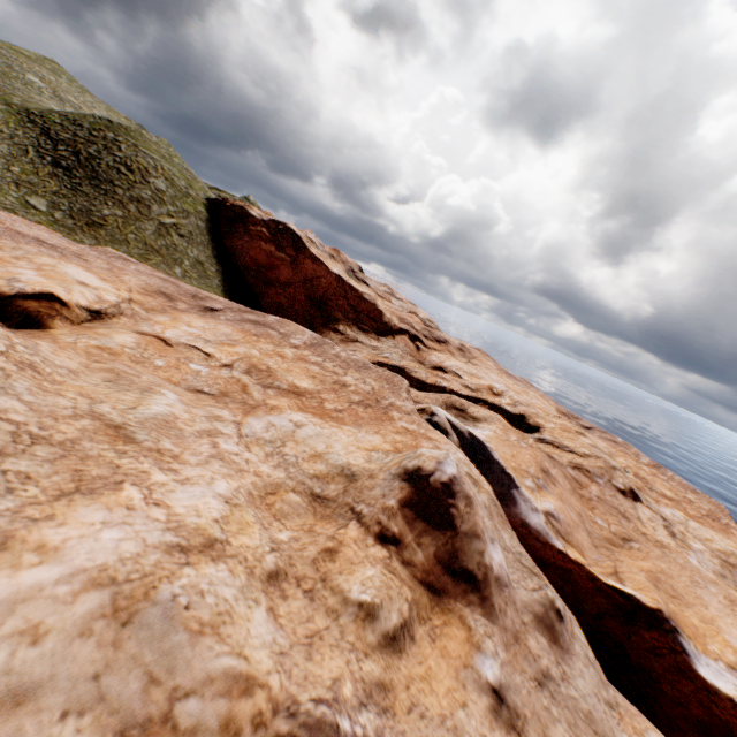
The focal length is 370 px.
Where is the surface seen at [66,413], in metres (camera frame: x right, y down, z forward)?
(-8.66, 1.30, 10.55)

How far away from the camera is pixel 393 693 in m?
8.41

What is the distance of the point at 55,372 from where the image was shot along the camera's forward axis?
40.4ft

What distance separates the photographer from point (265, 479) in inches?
523

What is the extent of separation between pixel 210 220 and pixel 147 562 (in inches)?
1523

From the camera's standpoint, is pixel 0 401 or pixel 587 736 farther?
pixel 587 736

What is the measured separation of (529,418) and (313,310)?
23.4 metres

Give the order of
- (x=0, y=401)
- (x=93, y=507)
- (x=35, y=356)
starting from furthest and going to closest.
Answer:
(x=35, y=356) → (x=0, y=401) → (x=93, y=507)

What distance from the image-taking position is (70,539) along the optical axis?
24.4 ft

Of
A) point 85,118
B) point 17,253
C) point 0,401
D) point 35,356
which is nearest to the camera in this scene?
point 0,401

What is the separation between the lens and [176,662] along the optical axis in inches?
259

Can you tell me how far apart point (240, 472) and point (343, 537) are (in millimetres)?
4209

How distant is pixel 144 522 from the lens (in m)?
8.67

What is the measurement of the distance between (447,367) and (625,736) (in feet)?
107

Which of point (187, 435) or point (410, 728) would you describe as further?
point (187, 435)

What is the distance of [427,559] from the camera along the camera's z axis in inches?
477

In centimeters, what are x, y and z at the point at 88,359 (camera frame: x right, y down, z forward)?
(-1114, -34, 1464)

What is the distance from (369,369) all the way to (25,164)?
3120 centimetres

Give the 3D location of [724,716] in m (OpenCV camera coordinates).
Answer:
(14.30, 13.98, 14.79)

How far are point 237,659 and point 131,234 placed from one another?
32.8 m

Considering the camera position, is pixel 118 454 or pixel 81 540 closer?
pixel 81 540

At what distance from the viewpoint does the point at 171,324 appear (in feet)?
70.0

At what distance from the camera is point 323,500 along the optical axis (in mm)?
13281
